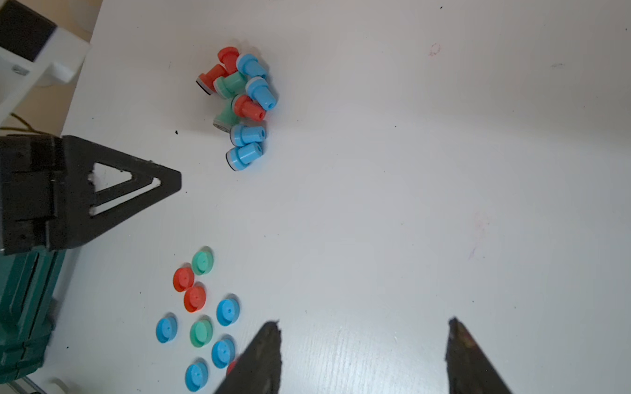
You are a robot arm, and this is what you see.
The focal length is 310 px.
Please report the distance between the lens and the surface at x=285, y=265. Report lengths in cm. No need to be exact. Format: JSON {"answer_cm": 35}
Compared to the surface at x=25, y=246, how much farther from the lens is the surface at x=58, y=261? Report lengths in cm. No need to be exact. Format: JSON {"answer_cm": 28}
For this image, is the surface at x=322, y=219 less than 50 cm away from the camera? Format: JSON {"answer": true}
